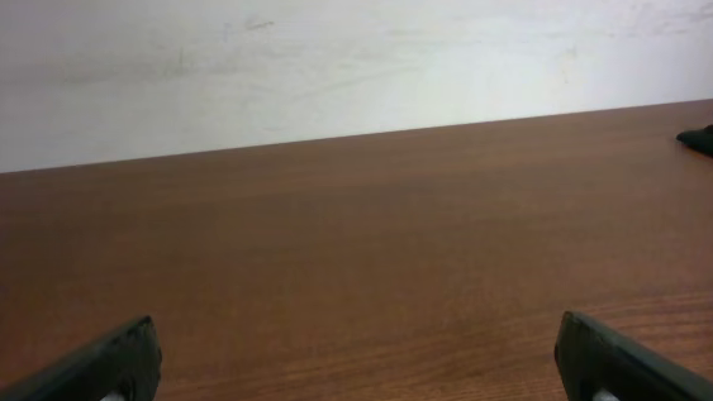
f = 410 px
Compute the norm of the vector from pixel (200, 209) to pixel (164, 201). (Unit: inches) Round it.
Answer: 2 in.
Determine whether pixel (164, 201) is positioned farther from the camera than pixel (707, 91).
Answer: No.
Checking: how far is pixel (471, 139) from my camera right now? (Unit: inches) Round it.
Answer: 23 in.
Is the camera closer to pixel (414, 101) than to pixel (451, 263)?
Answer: No.
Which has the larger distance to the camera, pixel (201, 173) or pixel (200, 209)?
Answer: Pixel (201, 173).
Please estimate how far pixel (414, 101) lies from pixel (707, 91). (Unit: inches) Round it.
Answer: 19 in.
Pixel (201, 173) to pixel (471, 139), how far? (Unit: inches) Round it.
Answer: 15 in.
